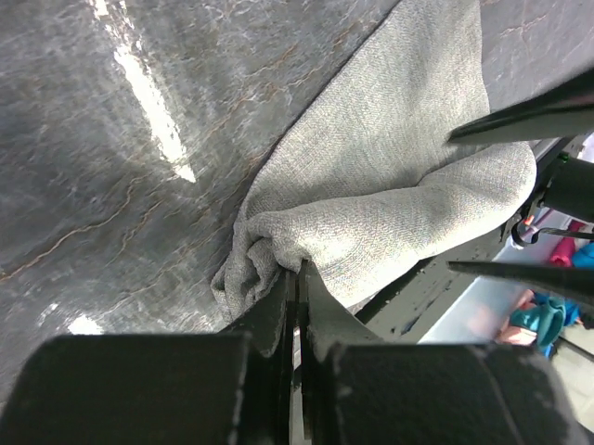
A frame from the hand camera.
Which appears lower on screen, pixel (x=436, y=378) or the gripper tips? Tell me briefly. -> Pixel (x=436, y=378) is lower in the photo.
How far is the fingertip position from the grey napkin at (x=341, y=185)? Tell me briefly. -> 5.0cm in a straight line.
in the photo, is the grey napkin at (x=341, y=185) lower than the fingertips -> No.
